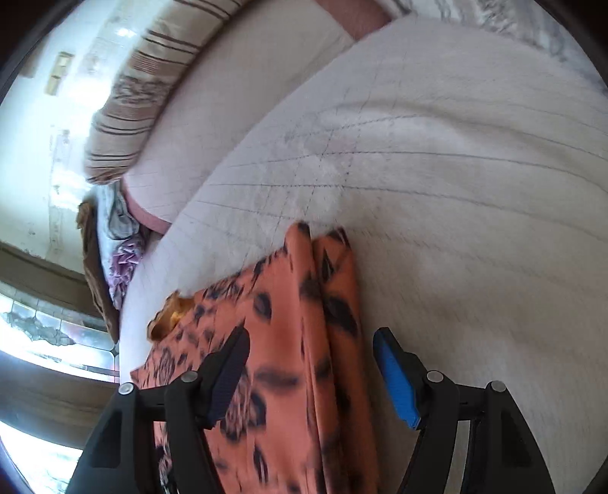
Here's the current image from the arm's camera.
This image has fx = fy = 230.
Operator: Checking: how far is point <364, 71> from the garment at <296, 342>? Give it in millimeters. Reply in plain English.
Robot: Close to 327 mm.
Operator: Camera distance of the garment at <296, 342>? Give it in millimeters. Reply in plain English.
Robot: Depth: 137 mm.
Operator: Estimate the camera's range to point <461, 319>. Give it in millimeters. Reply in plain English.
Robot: I'd say 105 mm.
